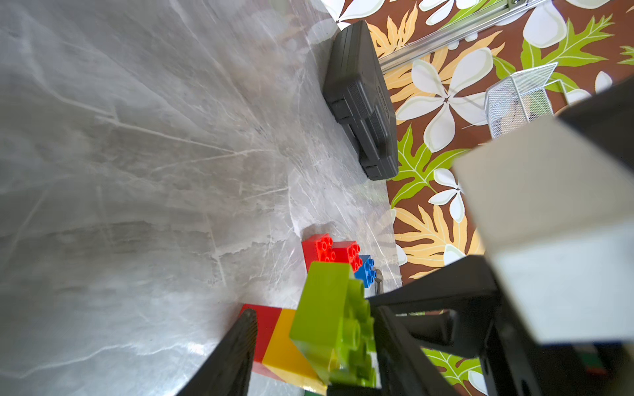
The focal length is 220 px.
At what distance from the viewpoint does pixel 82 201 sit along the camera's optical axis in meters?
0.104

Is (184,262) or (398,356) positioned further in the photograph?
(184,262)

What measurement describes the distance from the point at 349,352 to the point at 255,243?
122 mm

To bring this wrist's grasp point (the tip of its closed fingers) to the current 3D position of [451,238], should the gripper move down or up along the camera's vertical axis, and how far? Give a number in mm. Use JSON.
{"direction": "down", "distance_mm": 59}

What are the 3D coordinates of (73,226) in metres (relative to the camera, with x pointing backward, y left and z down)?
(-0.100, 0.109, 0.013)

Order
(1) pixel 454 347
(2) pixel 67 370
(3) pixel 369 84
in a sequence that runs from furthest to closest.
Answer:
(3) pixel 369 84, (1) pixel 454 347, (2) pixel 67 370

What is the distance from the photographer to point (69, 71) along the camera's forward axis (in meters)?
0.106

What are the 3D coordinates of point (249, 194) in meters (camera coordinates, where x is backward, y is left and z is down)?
(-0.192, 0.057, -0.001)

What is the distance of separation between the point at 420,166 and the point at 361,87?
1.332 feet

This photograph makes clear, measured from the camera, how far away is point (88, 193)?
106 mm

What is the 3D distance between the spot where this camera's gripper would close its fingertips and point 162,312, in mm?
91

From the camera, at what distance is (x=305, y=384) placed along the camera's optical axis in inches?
4.76

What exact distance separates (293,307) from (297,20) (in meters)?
0.354

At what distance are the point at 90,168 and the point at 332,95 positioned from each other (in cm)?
30.4

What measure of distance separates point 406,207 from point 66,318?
69.2cm

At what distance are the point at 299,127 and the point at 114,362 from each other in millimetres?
246

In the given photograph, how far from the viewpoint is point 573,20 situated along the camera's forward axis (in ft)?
1.600

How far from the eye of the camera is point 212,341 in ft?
0.478

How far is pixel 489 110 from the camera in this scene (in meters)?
0.497

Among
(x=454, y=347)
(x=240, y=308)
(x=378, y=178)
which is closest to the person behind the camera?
(x=454, y=347)

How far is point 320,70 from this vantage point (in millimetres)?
362

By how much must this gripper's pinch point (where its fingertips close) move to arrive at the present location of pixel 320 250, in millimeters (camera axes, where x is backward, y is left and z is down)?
(-149, -5, 6)

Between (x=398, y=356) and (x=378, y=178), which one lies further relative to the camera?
(x=378, y=178)

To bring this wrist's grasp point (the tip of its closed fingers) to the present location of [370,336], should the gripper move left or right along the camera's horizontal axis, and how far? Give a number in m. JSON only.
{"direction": "right", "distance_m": 0.025}

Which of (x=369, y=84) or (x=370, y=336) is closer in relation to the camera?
(x=370, y=336)

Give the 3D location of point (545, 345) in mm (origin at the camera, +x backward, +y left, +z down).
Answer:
(-75, -78, 48)

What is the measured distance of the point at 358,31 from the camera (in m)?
0.393
